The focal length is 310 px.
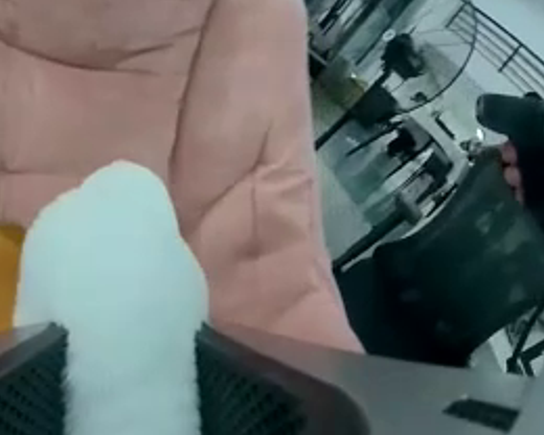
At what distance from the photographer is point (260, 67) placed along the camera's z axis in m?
0.373

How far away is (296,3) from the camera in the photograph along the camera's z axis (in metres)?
0.380

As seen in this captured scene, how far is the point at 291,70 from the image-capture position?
0.393 metres

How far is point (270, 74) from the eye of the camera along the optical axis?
1.246 ft

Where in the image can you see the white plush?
[114,258]
